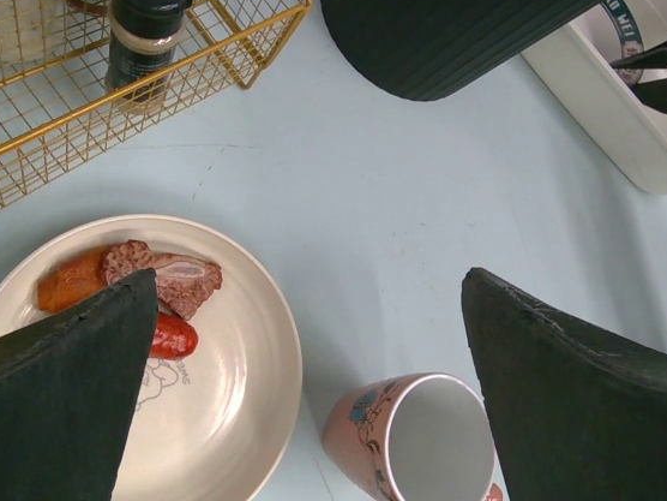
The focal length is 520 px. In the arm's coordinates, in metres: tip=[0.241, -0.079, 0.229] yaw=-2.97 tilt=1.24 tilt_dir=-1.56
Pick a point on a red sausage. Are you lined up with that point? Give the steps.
Red sausage: at (174, 337)
Where the gripper would land, going straight down: (177, 340)
Gap right in the image ≈ -0.002 m
Gap up in the image ≈ 0.002 m
Image right, in the arm's axes = (cos(yaw), sin(yaw)) = (cos(-2.97), sin(-2.97)) = (-0.985, -0.171)
Image up, in the arm's axes = (-sin(yaw), cos(yaw)) = (0.171, -0.985)
Move = gap right × image right + gap up × image up = -0.002 × (-0.985, -0.171) + 0.002 × (0.171, -0.985) = (0.002, -0.002) m
Target = tip + move = (0.241, -0.079) + (0.002, -0.002) = (0.243, -0.081) m
Distance to move = √(0.002² + (-0.002)²) = 0.003 m
Lined up (within 0.02 m)? 0.003 < 0.02, so yes
